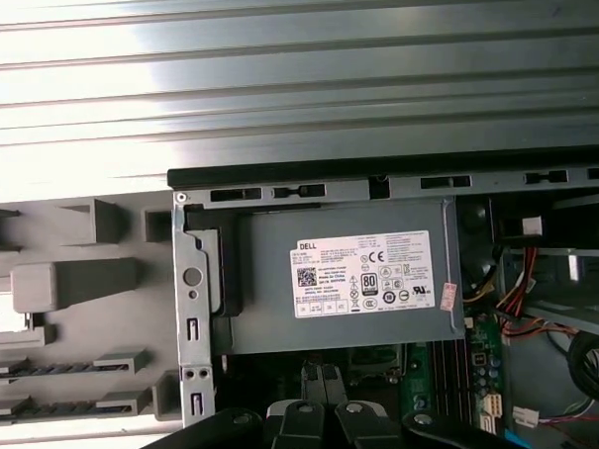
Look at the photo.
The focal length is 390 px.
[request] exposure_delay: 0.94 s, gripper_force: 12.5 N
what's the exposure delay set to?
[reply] The exposure delay is 0.94 s.
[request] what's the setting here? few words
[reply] inside an open desktop computer case
[request] The spot at column 583, row 116 or the spot at column 507, row 442, farther from camera?
[reply] spot at column 583, row 116
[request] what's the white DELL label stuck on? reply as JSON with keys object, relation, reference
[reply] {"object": "white DELL label", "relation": "on", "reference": "grey metal power supply"}
[request] How far does the spot @ column 4, row 316 lie from the point of view of this shot (cm)?
[reply] 34.5
[request] hey which is further back, the spot at column 583, row 388 or the spot at column 104, row 43
[reply] spot at column 104, row 43
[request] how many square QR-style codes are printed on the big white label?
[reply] just one
